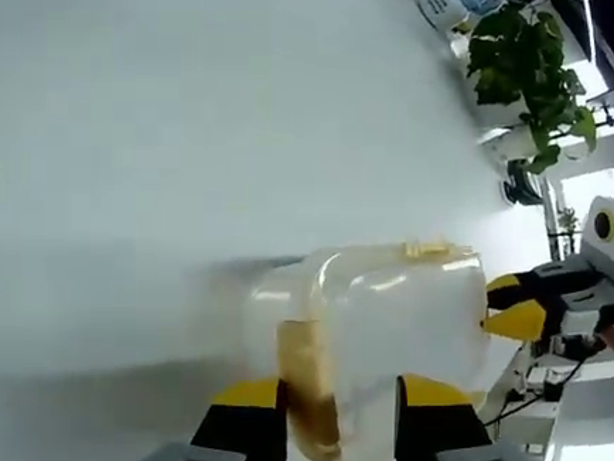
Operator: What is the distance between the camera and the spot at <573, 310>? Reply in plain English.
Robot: The depth is 15.2cm.
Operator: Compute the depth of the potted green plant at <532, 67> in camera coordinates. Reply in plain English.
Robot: Somewhere near 37.6cm.
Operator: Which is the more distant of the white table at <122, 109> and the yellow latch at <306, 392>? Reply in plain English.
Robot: The white table lies farther out.
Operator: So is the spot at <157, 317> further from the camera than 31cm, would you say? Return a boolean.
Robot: False
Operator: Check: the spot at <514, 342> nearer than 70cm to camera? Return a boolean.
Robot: True
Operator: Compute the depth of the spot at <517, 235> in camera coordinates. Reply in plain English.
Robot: Depth: 55.1cm.
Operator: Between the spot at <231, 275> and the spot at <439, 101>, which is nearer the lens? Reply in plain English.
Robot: The spot at <231, 275>.
